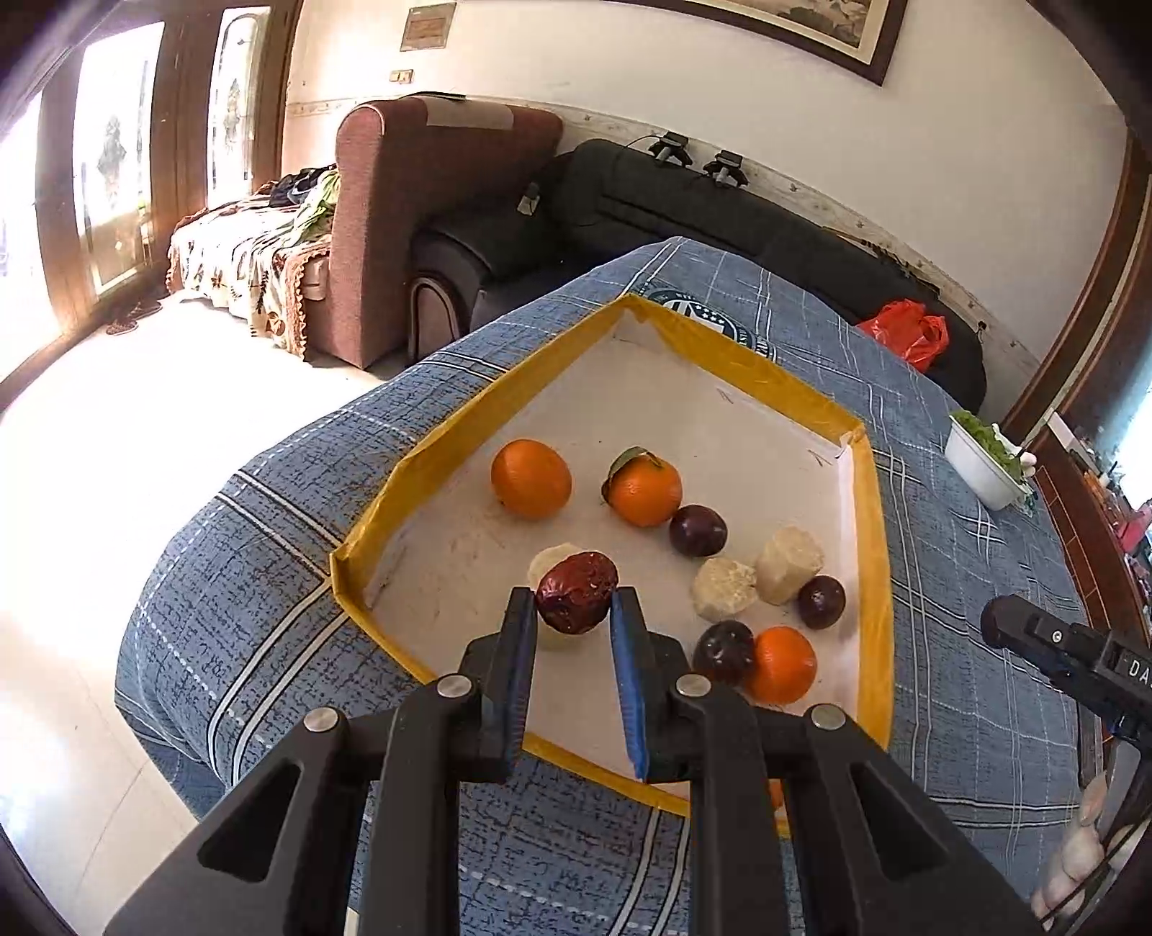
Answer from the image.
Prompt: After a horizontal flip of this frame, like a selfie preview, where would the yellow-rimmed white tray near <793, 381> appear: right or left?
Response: Left

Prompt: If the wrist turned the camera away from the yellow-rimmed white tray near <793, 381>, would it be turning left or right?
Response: Left

